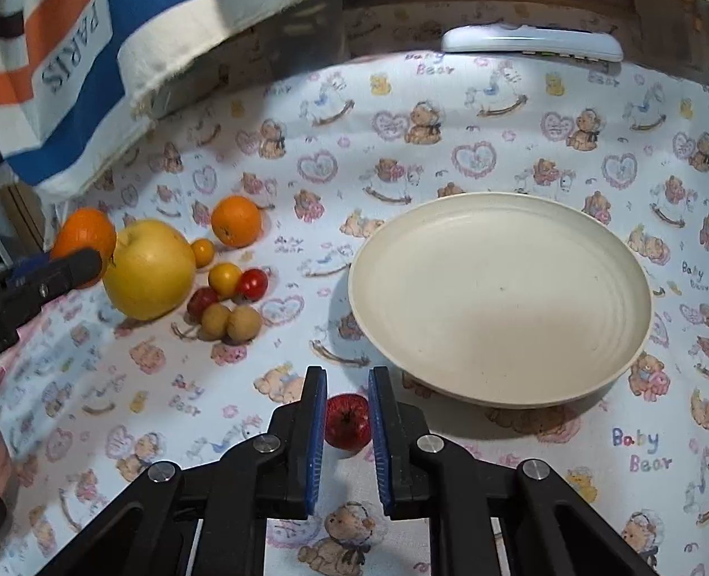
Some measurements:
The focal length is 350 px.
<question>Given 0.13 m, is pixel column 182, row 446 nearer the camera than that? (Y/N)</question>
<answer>N</answer>
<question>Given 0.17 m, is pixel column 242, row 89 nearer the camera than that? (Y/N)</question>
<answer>N</answer>
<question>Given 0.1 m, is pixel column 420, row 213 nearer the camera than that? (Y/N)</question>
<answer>N</answer>
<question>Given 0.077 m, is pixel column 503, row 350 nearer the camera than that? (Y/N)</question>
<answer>N</answer>
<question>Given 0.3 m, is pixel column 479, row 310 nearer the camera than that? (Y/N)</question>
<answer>Y</answer>
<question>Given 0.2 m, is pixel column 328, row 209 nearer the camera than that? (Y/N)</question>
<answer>N</answer>
